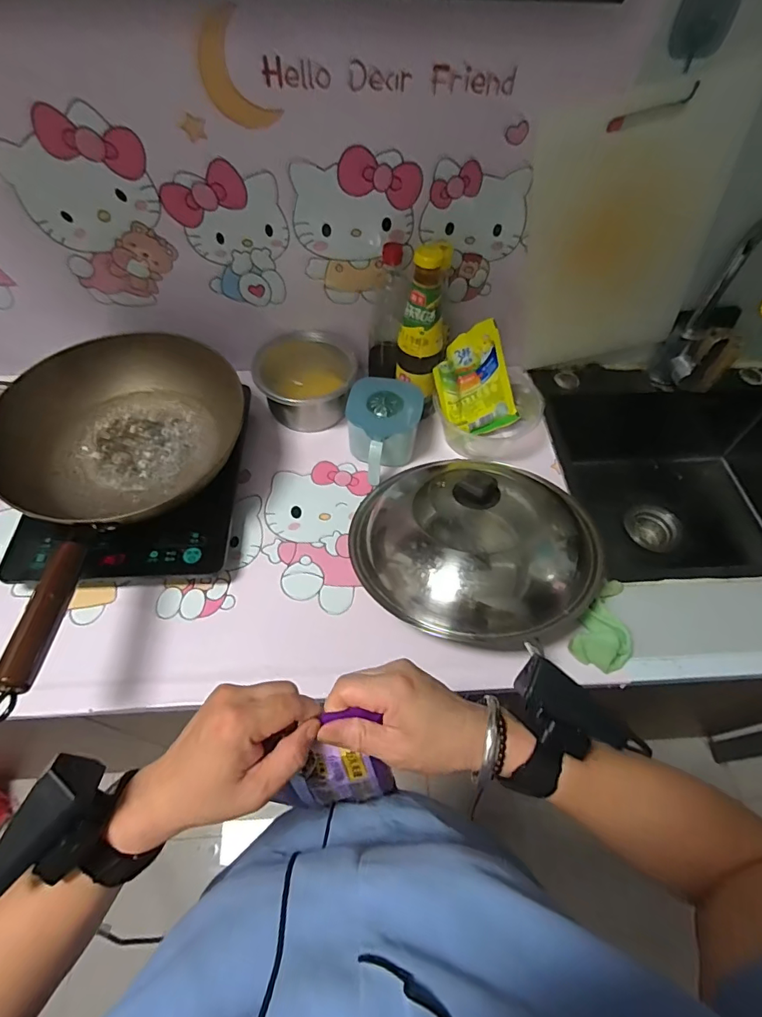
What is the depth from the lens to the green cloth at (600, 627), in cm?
59.1
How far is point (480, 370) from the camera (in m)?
0.724
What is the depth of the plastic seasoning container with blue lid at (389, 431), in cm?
72.1
